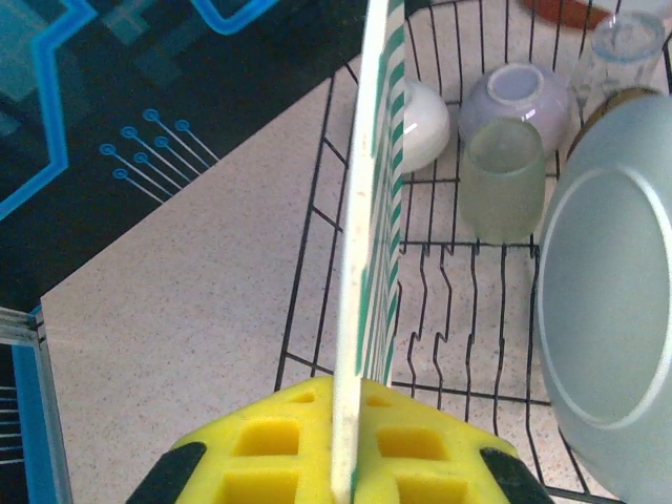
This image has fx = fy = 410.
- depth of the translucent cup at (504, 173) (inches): 13
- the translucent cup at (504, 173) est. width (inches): 3
